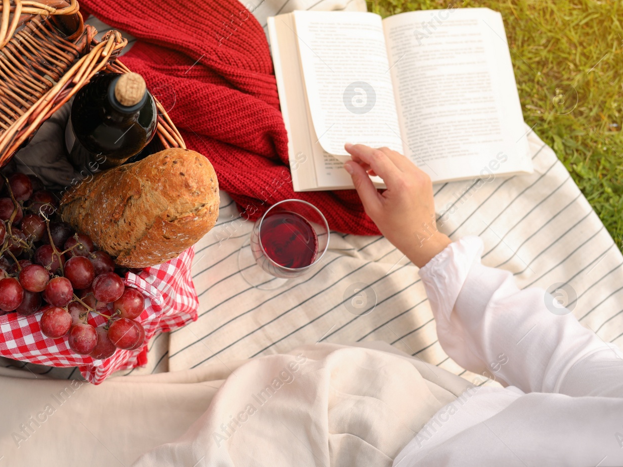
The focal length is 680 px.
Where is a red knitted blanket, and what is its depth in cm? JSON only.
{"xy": [196, 63], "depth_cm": 81.8}
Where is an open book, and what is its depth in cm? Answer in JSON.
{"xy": [398, 93], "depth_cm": 89.2}
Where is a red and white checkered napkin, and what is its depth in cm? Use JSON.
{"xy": [52, 352], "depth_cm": 61.7}
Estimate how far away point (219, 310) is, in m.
0.82
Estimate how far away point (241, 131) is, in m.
0.81
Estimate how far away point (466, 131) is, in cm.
88.5
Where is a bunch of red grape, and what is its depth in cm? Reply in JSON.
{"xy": [31, 269], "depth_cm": 57.8}
